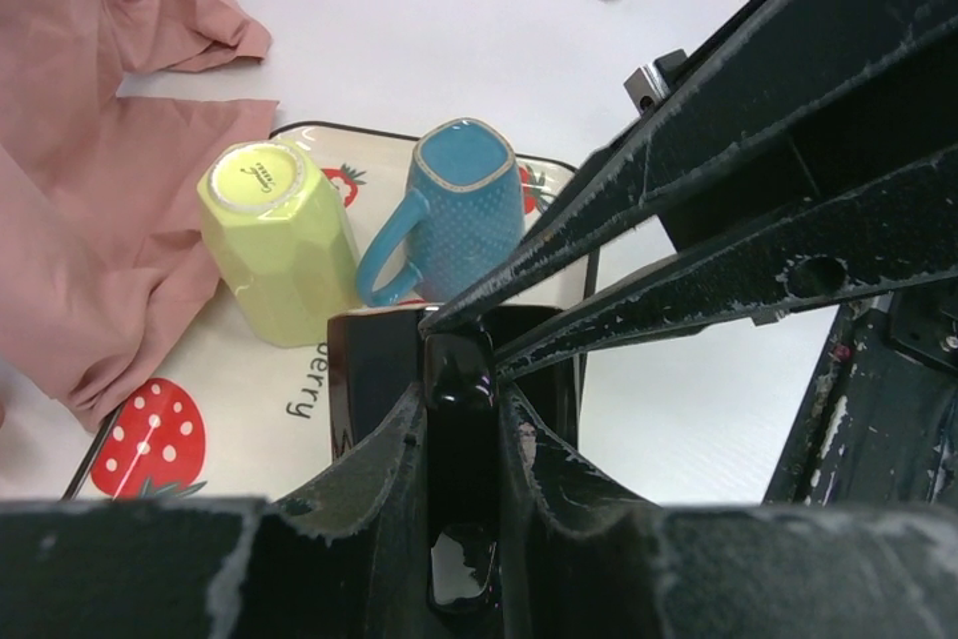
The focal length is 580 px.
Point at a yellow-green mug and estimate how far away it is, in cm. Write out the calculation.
Position in the image: (277, 233)
Edges: (221, 271), (344, 210)
Size in the image = √((344 − 221)² + (271 − 210)²) = 137 px
Actual size ≈ 7.3 cm
Distance = focal length × actual size / size in the image = 580 × 7.3 / 137 = 30.9 cm
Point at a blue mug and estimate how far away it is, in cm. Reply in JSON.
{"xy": [457, 222], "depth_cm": 31.4}
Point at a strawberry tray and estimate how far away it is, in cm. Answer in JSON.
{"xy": [217, 431], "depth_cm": 33.9}
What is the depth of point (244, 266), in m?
0.30
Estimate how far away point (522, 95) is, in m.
0.49
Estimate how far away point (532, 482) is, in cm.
8.2
